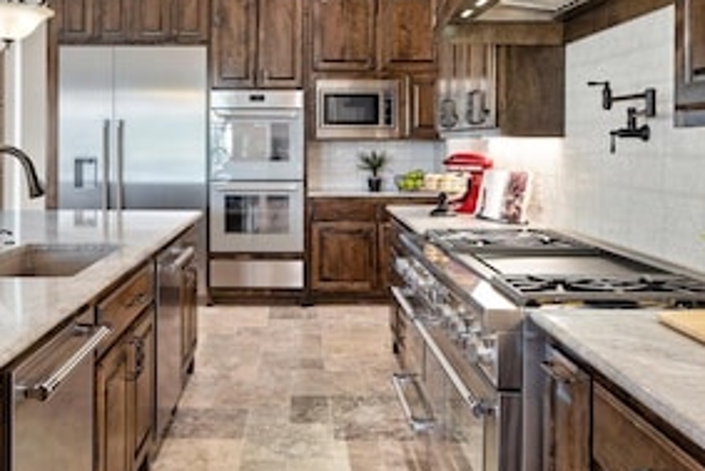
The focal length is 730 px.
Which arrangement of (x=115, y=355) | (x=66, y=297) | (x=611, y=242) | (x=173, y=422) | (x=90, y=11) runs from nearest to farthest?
(x=66, y=297)
(x=115, y=355)
(x=611, y=242)
(x=173, y=422)
(x=90, y=11)

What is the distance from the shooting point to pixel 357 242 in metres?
5.95

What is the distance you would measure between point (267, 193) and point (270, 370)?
1795 millimetres

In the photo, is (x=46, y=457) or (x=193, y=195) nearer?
(x=46, y=457)

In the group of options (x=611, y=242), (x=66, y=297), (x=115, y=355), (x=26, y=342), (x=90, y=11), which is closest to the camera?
(x=26, y=342)

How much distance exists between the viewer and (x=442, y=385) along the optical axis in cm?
259

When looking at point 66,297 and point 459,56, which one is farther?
point 459,56

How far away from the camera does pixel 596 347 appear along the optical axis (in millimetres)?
1565

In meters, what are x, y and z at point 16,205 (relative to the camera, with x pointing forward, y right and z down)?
(7.54, -3.59, -0.33)

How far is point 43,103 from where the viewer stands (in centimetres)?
557

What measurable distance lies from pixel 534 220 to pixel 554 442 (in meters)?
2.07

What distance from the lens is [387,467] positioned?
318cm

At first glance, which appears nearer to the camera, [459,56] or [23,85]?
[459,56]

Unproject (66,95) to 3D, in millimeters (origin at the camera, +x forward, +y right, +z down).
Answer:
(5502, -2263, -1100)

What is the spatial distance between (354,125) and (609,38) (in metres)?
3.30

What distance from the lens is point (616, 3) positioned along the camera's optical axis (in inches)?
104

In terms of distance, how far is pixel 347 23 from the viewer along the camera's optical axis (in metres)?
5.86

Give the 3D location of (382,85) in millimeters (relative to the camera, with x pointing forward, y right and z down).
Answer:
(5955, 235, -1246)

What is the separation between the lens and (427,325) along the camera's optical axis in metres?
2.87

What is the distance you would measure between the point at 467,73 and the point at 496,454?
2488 mm

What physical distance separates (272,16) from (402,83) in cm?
119

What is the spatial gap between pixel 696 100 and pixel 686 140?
725 mm

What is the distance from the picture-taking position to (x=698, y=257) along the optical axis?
230cm
